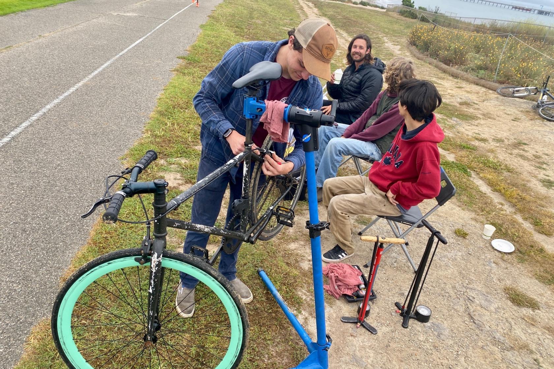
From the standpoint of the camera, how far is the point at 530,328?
10.4ft

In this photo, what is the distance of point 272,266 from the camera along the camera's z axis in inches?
133

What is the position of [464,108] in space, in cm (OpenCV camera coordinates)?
(526, -214, 978)

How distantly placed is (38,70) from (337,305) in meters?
6.92

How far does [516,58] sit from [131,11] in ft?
49.6

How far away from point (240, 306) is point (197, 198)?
2.96 feet

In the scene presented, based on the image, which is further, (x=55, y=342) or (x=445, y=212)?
(x=445, y=212)

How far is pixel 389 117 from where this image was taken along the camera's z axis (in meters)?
4.16

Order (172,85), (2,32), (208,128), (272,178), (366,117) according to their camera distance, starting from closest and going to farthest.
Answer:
(208,128) → (272,178) → (366,117) → (172,85) → (2,32)

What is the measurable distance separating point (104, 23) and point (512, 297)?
41.6ft

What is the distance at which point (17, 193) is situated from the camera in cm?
350

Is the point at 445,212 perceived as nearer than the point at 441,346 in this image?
No

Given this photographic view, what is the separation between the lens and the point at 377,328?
2.95 metres

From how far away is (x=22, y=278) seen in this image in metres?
2.64

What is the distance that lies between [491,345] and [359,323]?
113 centimetres

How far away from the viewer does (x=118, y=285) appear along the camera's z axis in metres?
2.71

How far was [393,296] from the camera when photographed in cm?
333

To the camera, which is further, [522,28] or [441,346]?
[522,28]

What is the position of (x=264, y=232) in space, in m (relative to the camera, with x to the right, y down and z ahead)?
(-0.10, 0.36, 2.63)

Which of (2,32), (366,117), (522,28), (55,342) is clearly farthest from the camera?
(522,28)

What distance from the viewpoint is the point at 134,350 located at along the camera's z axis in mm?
2328

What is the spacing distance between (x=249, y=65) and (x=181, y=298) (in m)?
1.73

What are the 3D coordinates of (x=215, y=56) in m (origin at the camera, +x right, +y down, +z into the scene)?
(-1.71, -3.55, 9.70)
